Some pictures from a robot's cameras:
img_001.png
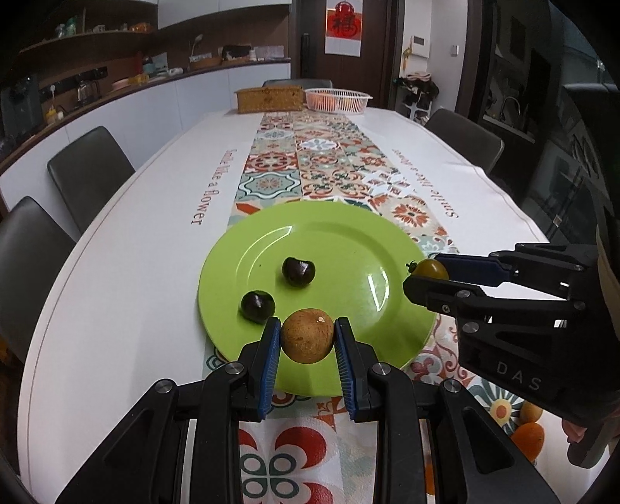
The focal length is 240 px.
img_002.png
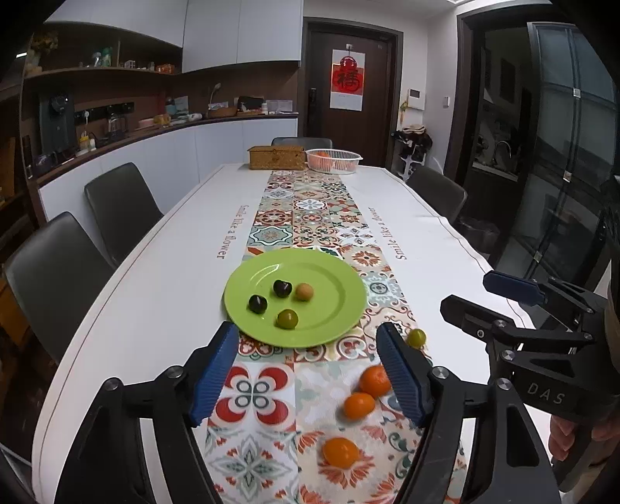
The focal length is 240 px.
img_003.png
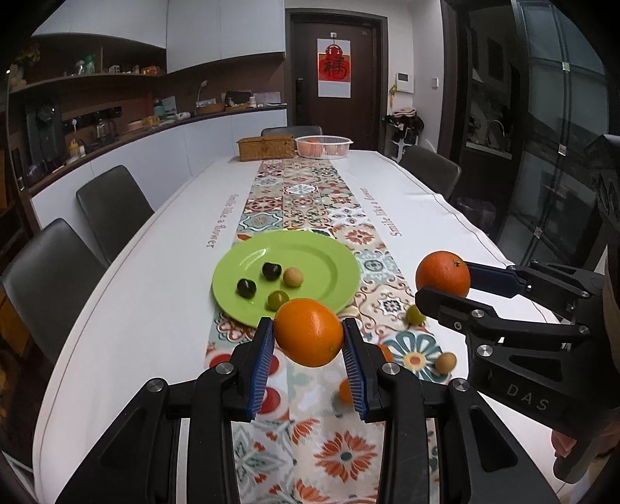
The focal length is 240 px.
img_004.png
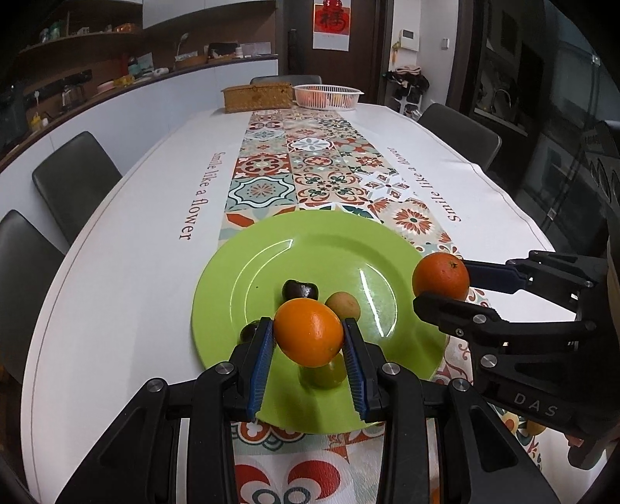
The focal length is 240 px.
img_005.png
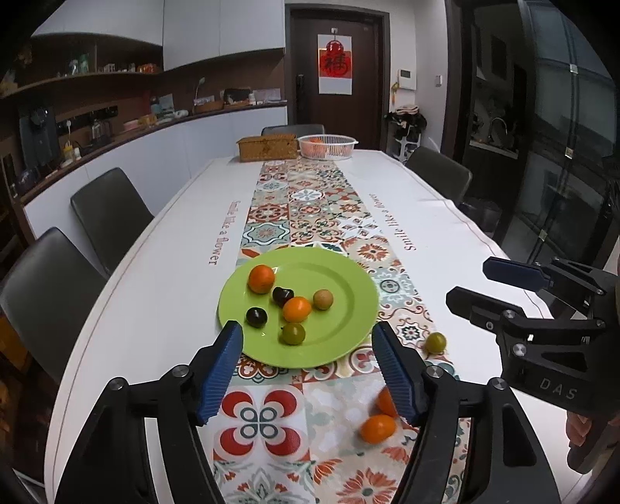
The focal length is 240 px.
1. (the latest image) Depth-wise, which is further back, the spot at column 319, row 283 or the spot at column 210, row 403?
spot at column 319, row 283
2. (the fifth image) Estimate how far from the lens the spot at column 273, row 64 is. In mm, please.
1522
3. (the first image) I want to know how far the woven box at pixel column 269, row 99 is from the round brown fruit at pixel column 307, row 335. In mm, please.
906
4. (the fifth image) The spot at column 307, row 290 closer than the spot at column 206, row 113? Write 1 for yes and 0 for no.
1
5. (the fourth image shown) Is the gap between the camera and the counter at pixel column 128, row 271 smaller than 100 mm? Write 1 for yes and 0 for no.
0
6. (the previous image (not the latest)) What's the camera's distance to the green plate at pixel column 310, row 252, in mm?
241
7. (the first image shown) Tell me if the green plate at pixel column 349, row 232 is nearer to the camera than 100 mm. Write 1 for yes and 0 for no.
0
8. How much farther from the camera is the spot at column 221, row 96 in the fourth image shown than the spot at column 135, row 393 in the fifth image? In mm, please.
1304
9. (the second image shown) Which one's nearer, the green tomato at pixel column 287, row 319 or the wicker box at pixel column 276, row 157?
green tomato
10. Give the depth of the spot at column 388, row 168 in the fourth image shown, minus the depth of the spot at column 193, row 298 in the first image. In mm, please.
188
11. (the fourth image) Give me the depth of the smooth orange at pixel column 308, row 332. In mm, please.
103
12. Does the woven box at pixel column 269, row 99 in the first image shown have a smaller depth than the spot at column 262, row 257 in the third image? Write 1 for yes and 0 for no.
0
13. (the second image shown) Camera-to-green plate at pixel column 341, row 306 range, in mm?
351
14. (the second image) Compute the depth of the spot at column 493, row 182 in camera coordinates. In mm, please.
1663
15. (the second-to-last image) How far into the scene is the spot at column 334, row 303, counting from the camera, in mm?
176
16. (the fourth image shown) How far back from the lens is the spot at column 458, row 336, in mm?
97
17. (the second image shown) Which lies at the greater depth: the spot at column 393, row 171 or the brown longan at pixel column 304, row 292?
spot at column 393, row 171
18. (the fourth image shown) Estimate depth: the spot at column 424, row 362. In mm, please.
152
